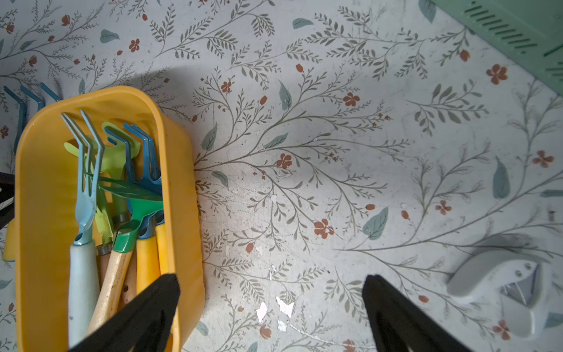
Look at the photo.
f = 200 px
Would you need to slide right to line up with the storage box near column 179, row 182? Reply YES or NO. NO.
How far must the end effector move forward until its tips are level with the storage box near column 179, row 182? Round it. Approx. 4 in.
